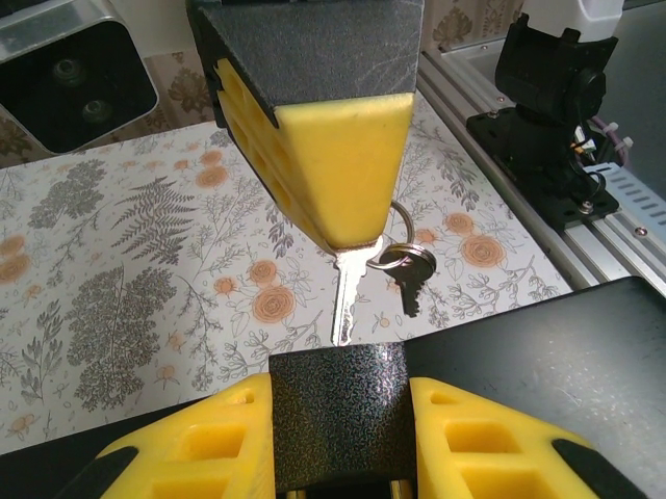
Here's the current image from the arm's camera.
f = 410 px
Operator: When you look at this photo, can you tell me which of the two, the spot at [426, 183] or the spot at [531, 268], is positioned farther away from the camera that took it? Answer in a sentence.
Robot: For the spot at [426, 183] versus the spot at [531, 268], the deeper object is the spot at [426, 183].
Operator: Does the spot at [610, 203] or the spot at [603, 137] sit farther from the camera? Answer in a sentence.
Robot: Between the spot at [610, 203] and the spot at [603, 137], the greater distance from the camera belongs to the spot at [603, 137].
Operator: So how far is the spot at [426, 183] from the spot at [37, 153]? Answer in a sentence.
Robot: The estimated distance from the spot at [37, 153] to the spot at [426, 183] is 23.4 in.
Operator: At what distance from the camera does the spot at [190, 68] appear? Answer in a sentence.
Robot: The distance from the camera to the spot at [190, 68] is 23.2 in.
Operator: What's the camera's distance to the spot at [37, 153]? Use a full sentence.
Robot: The distance between the camera and the spot at [37, 153] comes out to 24.5 in.
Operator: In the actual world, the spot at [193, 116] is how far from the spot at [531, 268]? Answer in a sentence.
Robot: The vector from the spot at [193, 116] to the spot at [531, 268] has a length of 21.3 in.
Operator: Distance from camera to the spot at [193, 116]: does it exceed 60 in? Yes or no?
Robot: No
